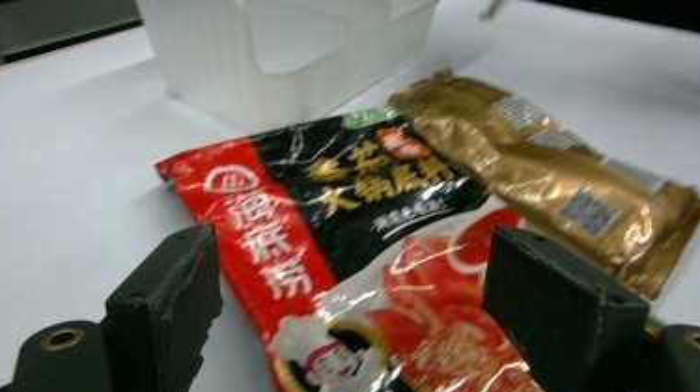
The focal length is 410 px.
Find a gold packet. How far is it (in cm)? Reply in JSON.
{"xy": [559, 178], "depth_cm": 21.7}
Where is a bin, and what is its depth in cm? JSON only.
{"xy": [282, 49], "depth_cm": 32.8}
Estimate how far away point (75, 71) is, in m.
0.340
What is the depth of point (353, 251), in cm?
17.9
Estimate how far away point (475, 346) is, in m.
0.135
